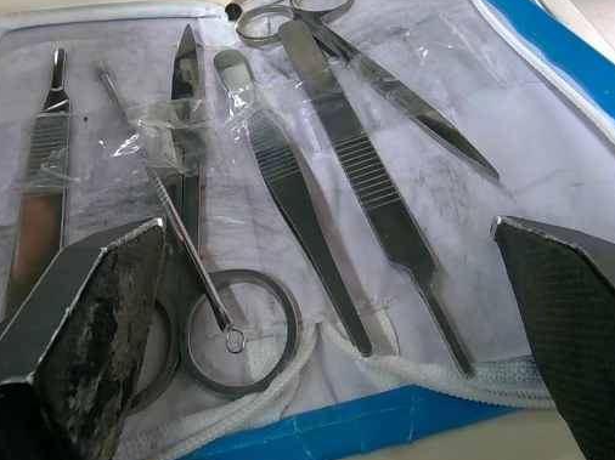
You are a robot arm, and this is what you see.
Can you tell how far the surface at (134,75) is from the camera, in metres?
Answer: 0.140
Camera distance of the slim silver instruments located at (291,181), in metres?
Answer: 0.116
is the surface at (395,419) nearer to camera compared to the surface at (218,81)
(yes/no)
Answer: yes
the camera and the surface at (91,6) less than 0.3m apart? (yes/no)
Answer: yes
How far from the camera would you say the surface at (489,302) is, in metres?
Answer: 0.098
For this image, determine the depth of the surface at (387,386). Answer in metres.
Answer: 0.089
